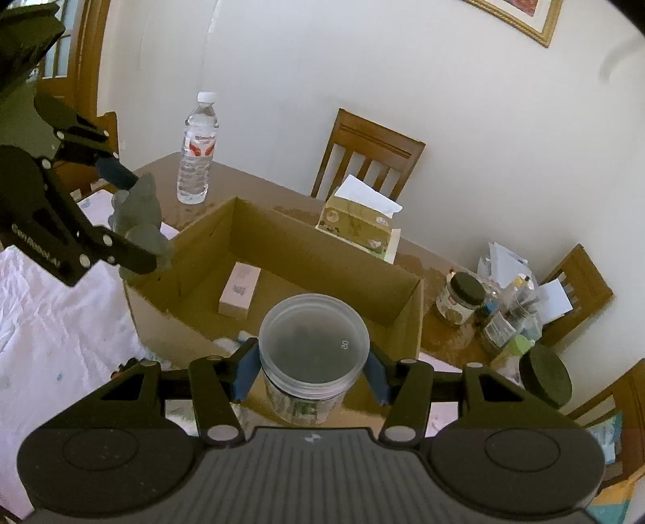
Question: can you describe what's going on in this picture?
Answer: a black gripper holds a clear plastic jar over an open cardboard box on a dining table, with chairs, a water bottle, a tissue box and assorted jars around it.

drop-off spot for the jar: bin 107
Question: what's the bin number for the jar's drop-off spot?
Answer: bin 107

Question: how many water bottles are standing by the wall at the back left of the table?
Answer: there is one water bottle there.

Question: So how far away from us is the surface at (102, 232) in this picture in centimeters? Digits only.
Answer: 13.6

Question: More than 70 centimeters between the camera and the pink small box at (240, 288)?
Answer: No

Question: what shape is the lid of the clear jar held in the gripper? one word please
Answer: round

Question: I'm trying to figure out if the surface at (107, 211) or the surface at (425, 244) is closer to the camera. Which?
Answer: surface at (107, 211)

